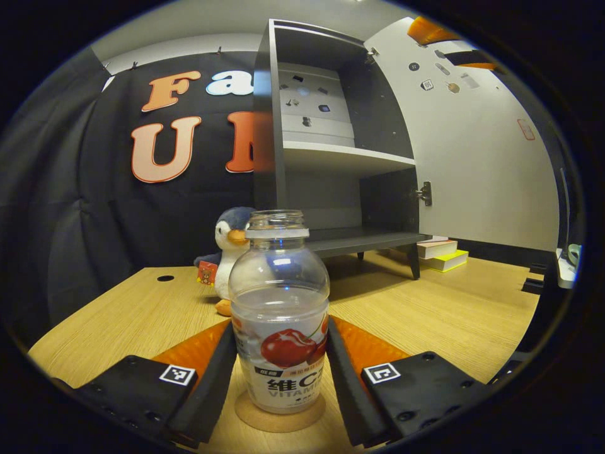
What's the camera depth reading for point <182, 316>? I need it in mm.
342 mm
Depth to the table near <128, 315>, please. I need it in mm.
286 mm
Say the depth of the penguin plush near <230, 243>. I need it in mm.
357 mm
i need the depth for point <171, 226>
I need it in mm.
656 mm
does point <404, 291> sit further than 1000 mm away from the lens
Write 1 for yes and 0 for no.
0
